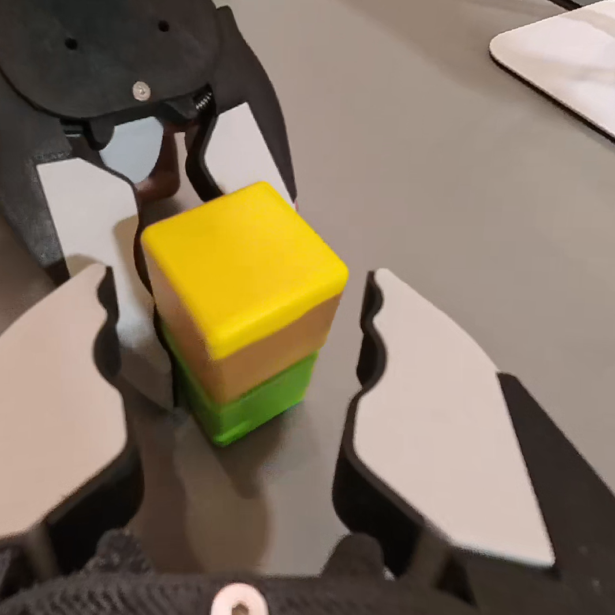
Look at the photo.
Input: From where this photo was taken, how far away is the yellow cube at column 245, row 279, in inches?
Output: Approximately 4.5 in
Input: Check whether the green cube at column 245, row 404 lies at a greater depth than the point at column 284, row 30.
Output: Nope
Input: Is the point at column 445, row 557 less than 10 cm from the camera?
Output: Yep
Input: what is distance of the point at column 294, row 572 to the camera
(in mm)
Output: Approximately 156 mm
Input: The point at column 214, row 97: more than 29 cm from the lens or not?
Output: Nope
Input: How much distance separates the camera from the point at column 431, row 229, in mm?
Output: Approximately 249 mm
